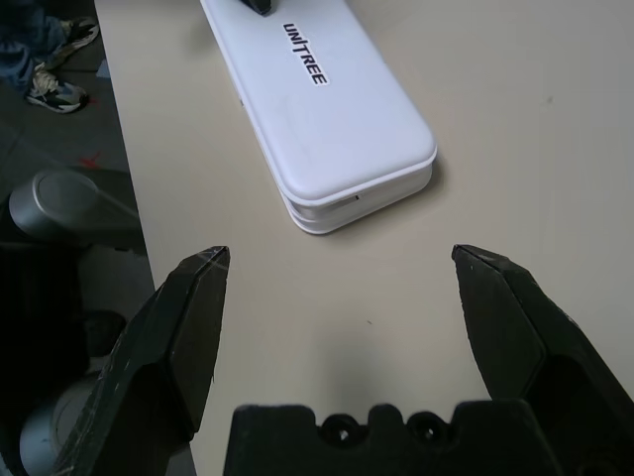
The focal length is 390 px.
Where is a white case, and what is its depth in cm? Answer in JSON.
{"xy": [349, 146], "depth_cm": 21.0}
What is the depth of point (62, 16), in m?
1.451
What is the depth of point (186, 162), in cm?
25.0
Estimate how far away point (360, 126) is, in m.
0.215
